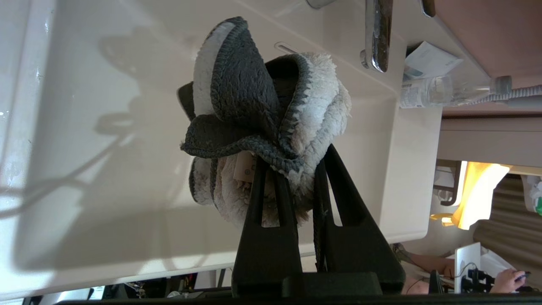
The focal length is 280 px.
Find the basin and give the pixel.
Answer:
[106, 127]

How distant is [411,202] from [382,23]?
588mm

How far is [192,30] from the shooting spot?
37.8cm

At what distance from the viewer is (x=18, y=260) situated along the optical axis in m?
0.23

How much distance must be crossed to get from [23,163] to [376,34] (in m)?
0.39

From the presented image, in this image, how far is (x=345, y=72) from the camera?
541 mm

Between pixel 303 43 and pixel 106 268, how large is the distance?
0.41 m

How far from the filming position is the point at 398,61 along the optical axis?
609 millimetres

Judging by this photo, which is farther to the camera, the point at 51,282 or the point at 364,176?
the point at 364,176

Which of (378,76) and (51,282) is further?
(378,76)

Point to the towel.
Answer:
(262, 114)

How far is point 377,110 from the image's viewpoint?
0.61 metres

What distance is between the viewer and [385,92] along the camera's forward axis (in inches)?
23.96

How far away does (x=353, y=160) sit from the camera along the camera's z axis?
0.62 m

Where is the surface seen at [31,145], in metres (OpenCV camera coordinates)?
(-0.197, -0.008, 0.225)

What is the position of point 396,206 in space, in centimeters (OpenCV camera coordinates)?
(32.9, 13.4, 72.4)

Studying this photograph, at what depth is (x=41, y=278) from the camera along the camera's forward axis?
239 millimetres

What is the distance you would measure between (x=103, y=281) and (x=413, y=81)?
67.6cm

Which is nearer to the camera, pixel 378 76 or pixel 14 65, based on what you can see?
pixel 14 65
